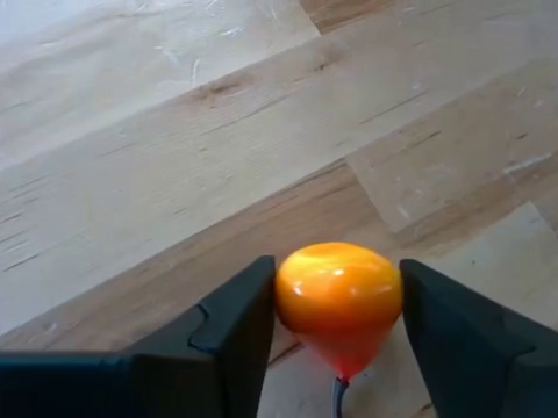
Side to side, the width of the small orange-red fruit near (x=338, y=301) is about 3.1 cm.
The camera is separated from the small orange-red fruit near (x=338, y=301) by 8.5 cm.
